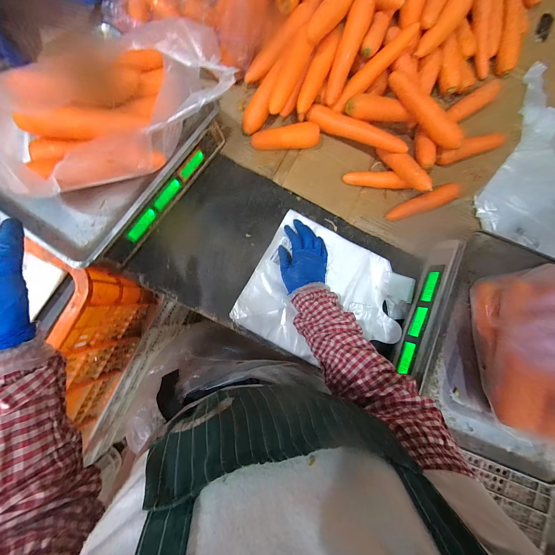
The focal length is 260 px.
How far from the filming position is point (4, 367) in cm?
21.7

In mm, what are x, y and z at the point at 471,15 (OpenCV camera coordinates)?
(381, -515, 510)

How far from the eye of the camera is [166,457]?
196 mm

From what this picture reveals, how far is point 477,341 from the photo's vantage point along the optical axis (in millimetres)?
388

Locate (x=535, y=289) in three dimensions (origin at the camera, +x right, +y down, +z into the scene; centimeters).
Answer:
(32.5, 1.5, 32.7)

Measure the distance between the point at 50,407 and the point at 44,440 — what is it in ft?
0.090

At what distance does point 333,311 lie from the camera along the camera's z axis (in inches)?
16.28

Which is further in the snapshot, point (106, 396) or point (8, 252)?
point (106, 396)

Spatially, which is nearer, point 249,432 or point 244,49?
point 249,432

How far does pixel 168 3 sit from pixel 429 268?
0.641m

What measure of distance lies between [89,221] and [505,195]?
30.37 inches

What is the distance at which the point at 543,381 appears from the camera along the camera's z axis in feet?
0.998

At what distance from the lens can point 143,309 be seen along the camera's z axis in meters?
0.640

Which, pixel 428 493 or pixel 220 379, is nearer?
pixel 428 493

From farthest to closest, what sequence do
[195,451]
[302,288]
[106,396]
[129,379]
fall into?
[129,379], [106,396], [302,288], [195,451]

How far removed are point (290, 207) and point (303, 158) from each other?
0.318 feet

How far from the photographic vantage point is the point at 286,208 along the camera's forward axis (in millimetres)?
508

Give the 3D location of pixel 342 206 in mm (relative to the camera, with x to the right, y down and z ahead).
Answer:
(130, -143, 519)

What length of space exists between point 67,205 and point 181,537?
0.447 metres

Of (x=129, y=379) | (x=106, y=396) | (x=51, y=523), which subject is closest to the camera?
(x=51, y=523)

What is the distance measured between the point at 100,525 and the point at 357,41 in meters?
0.672

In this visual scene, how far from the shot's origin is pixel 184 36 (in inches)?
10.77

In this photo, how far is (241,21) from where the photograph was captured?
410mm
